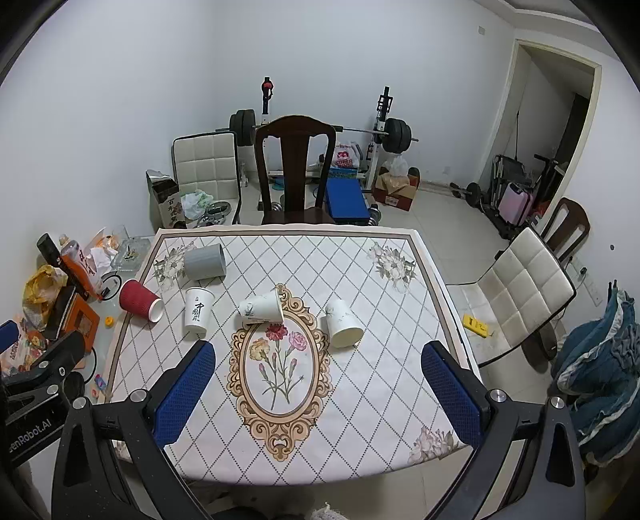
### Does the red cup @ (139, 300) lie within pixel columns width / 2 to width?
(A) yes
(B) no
B

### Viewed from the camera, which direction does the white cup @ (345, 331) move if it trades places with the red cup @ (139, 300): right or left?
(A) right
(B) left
B

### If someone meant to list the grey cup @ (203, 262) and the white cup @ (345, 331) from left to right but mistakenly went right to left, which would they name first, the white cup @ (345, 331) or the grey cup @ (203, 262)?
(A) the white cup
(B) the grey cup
A

